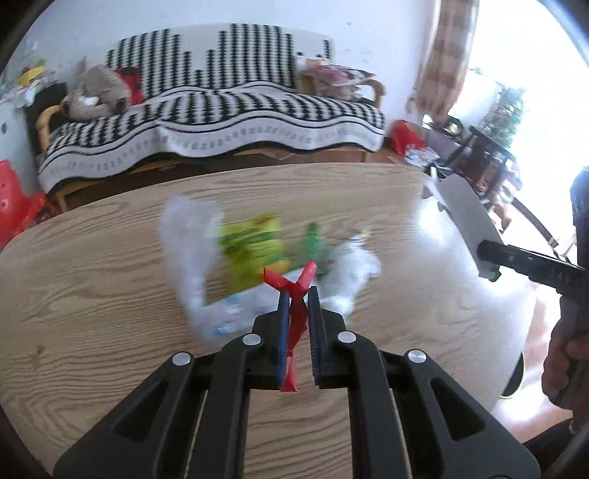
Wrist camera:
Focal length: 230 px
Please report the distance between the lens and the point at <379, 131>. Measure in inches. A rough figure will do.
40
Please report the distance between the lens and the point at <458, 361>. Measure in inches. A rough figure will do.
7
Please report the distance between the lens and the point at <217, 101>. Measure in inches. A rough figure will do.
29
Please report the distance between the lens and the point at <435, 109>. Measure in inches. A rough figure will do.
69
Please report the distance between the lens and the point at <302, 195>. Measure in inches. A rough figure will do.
15
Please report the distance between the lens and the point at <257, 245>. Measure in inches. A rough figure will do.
8
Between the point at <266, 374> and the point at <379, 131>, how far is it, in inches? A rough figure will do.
47
